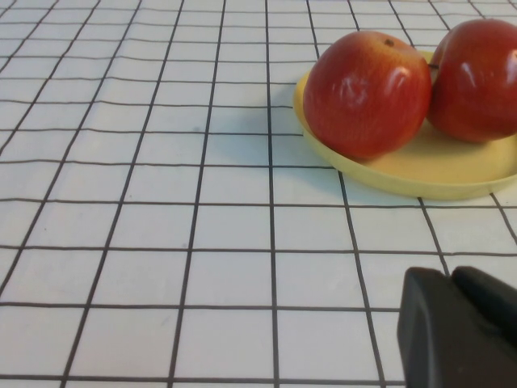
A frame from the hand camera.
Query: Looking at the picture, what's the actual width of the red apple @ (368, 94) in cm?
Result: 7.9
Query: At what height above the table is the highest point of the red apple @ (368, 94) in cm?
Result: 8.2
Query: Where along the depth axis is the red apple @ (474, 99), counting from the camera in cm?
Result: 31.2
